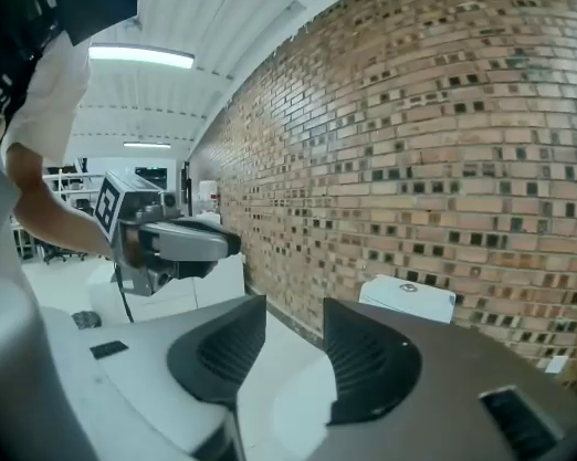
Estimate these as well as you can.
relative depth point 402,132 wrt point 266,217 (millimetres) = -840
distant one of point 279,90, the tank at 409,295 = point 279,90
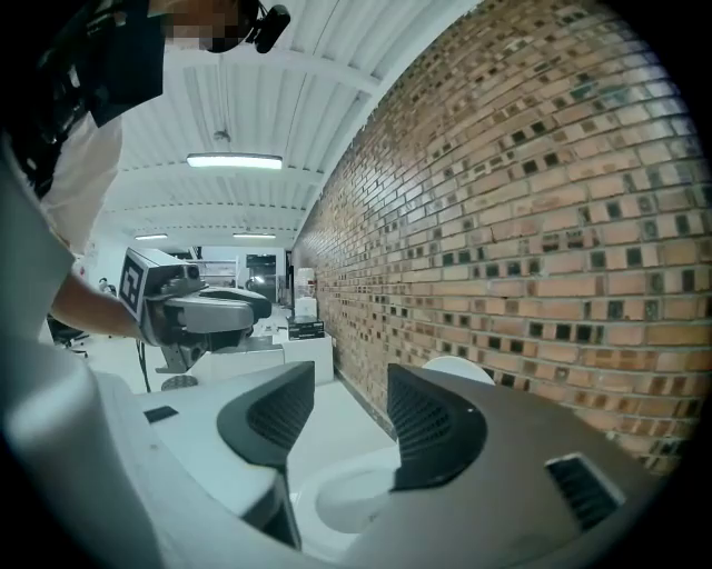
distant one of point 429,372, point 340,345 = point 340,345
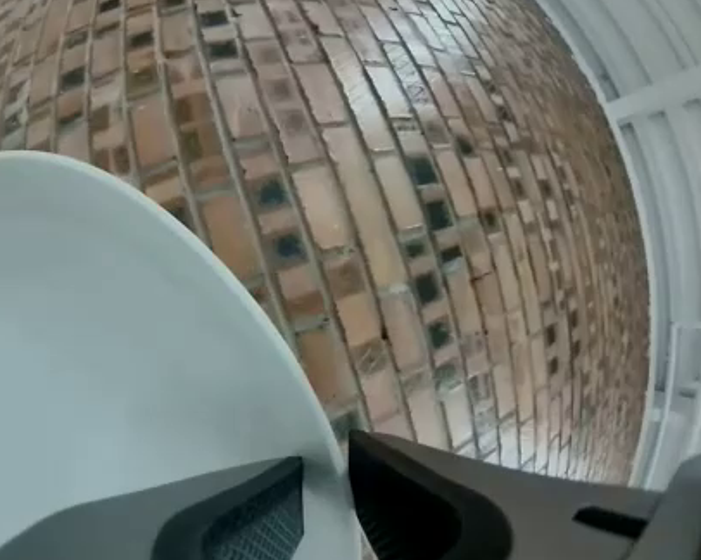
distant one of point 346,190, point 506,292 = point 506,292
